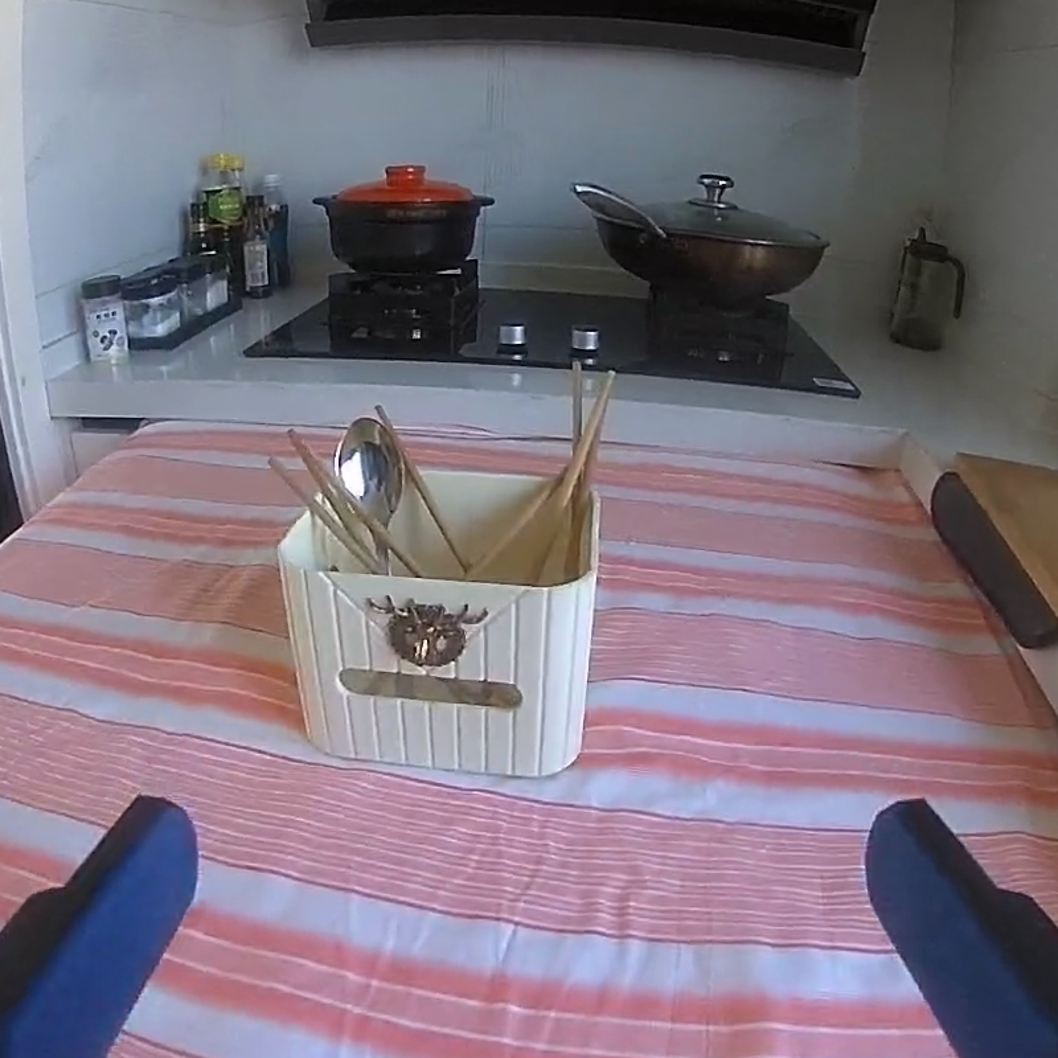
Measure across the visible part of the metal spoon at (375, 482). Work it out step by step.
True size: about 6.1 cm
Edge pixels: (348, 428), (392, 517)
Size in pixels = sqrt((392 - 348)^2 + (517 - 428)^2) = 99 px
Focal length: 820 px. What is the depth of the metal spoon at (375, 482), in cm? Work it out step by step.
Distance from the camera = focal length * true size / size in pixels = 820 * 6.1 / 99 = 50.5 cm
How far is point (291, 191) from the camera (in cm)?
129.2
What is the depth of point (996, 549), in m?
0.584
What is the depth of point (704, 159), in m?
1.213
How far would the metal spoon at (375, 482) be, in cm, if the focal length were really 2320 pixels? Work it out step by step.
Distance from the camera = focal length * true size / size in pixels = 2320 * 6.1 / 99 = 142.9 cm
